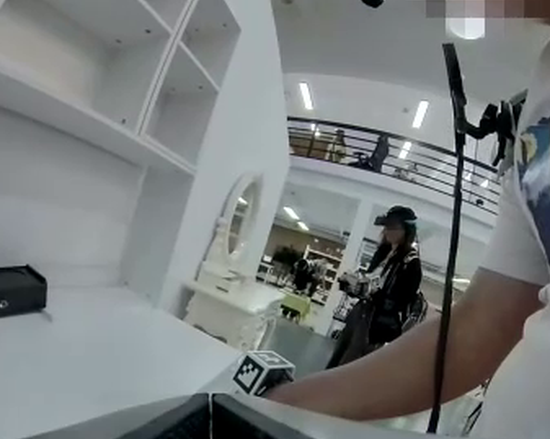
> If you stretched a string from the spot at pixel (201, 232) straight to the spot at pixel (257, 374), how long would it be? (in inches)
About 44.8 inches.
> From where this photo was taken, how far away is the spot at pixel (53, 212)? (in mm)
About 549 millimetres.
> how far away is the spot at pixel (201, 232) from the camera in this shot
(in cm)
About 138.7 centimetres.
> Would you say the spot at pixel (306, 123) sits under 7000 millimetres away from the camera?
Yes.
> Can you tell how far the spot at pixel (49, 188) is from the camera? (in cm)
About 53.2 centimetres.
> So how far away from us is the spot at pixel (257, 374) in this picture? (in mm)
About 335 millimetres.
